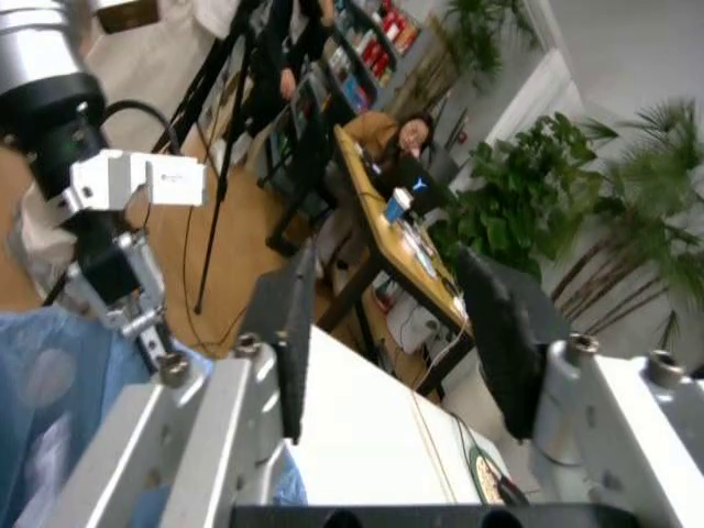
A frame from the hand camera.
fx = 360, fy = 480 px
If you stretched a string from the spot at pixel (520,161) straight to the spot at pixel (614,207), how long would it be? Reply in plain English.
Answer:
Straight line: 0.62 m.
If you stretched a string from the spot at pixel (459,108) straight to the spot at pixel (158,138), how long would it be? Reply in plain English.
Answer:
Straight line: 3.39 m.
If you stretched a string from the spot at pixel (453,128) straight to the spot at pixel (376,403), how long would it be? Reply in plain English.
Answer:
Straight line: 3.48 m.
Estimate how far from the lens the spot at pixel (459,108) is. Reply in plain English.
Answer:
Somewhere near 3.74 m.
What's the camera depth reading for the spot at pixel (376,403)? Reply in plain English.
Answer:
Looks like 0.65 m.
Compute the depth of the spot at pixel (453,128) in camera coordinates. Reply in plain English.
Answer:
Approximately 3.71 m.
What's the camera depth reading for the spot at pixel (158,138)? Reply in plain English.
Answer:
Looks like 0.96 m.
